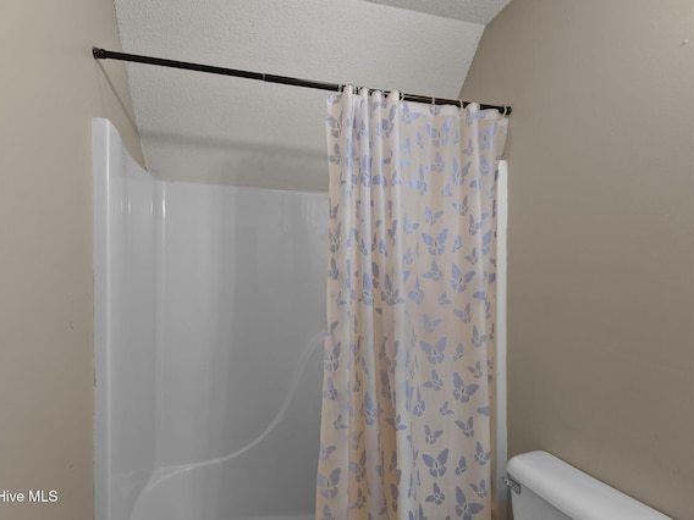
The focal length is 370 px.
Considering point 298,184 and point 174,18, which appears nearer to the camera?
point 174,18

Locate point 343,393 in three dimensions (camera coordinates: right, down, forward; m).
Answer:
(-0.01, 0.44, 1.21)

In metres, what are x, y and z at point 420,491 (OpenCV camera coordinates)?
(0.25, 0.79, 1.27)

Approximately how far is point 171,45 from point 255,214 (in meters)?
0.81

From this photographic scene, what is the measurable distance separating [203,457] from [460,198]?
5.63ft

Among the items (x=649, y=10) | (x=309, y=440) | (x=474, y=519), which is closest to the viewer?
(x=649, y=10)

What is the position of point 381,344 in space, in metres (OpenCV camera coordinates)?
(0.12, 0.29, 1.28)

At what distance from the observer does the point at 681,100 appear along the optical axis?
926 millimetres

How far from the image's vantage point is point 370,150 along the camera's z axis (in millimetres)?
1247

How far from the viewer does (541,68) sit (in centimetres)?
133

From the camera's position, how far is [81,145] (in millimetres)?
982

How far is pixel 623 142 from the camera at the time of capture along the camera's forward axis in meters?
1.06

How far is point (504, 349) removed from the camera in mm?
1486

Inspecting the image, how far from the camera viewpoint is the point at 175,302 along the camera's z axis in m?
1.82

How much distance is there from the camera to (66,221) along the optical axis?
0.89 metres

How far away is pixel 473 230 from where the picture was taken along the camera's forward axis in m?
1.35

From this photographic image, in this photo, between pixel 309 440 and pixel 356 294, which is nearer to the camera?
pixel 356 294

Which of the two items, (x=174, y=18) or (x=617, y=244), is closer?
(x=617, y=244)

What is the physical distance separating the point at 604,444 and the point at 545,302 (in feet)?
1.48

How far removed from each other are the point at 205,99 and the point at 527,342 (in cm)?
165

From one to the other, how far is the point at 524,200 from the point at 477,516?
3.78 feet

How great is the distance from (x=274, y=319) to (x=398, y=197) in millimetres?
1044

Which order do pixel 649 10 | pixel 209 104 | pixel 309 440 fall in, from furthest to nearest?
pixel 309 440 → pixel 209 104 → pixel 649 10
